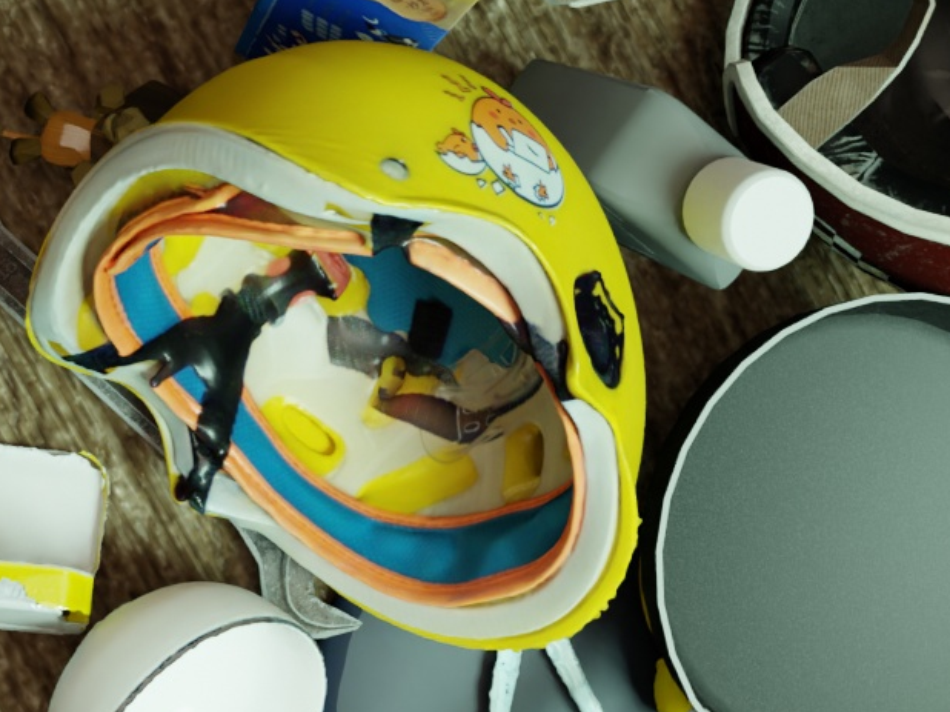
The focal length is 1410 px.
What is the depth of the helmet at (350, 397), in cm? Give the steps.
Opposite edges: (31, 339), (643, 339)
Real size: about 23.1 cm
Size in pixels = 643 - 31 = 612 px
Depth = focal length * real size / size in pixels = 1410 * 23.1 / 612 = 53.2 cm
